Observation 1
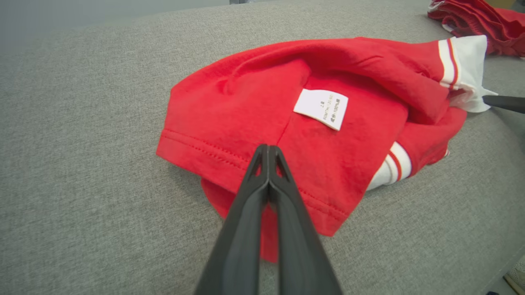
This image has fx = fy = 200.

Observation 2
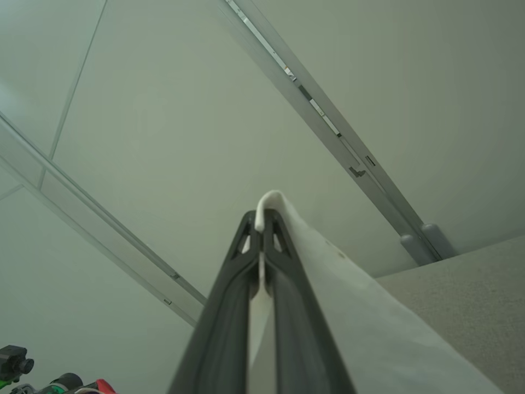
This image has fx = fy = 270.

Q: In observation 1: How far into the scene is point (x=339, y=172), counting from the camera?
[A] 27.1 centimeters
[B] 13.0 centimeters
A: B
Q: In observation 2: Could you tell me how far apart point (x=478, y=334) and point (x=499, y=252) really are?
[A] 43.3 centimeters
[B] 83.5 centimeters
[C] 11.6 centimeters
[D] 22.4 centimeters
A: C
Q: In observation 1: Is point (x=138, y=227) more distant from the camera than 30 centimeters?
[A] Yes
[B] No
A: B
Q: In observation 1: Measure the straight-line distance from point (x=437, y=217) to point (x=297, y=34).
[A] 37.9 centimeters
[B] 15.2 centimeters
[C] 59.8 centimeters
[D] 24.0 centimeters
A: D
